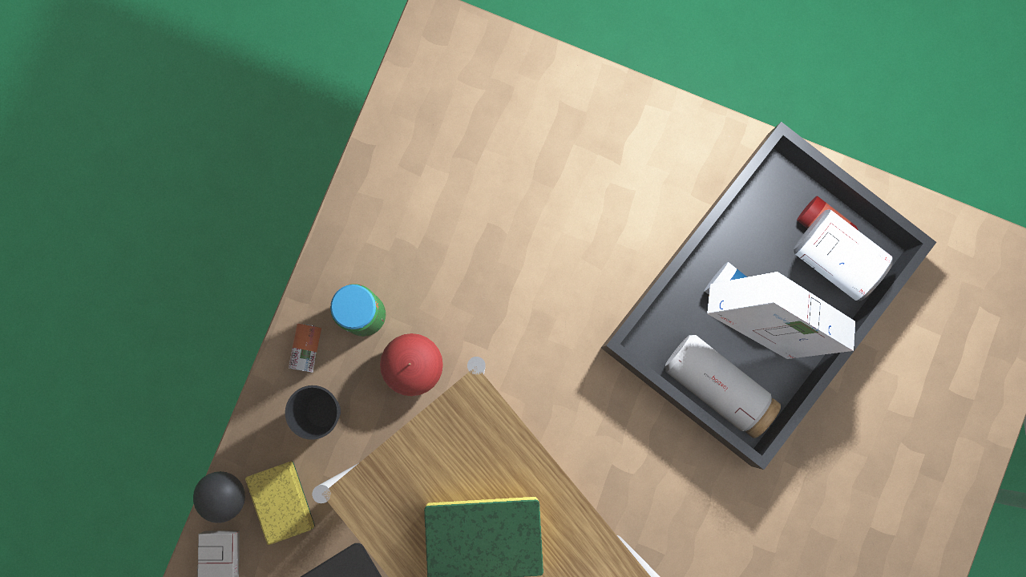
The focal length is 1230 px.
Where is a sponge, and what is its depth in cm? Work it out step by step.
Position in the image: (280, 502)
Edges: (269, 469), (291, 536)
Size in the image = sqrt((291 - 269)^2 + (536 - 469)^2) = 71 px
Physical size ≈ 9.2 cm
Depth = focal length * physical size / size in the image = 1230 * 9.2 / 71 = 159.4 cm
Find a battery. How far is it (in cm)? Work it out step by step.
Position in the image: (304, 348)
Edges: (300, 369), (309, 324)
Size in the image = sqrt((309 - 300)^2 + (369 - 324)^2) = 46 px
Physical size ≈ 6.1 cm
Depth = focal length * physical size / size in the image = 1230 * 6.1 / 46 = 163.1 cm
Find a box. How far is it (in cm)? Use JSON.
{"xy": [781, 316], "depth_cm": 148.2}
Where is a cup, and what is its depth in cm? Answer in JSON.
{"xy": [312, 412], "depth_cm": 165.2}
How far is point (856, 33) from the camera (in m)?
2.622
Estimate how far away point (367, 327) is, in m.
1.536
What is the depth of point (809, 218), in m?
1.655
